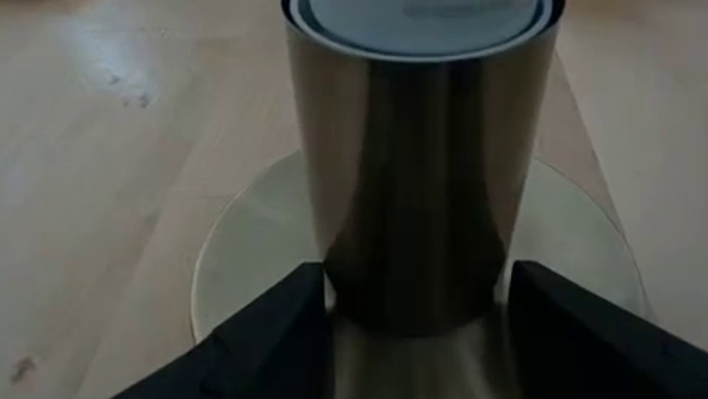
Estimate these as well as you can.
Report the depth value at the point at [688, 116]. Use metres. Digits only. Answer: 0.181
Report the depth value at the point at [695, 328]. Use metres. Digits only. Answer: 0.125
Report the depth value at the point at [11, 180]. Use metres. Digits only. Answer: 0.171
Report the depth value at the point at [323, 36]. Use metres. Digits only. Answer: 0.069
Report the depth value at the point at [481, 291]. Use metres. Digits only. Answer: 0.101
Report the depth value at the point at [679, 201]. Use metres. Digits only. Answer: 0.154
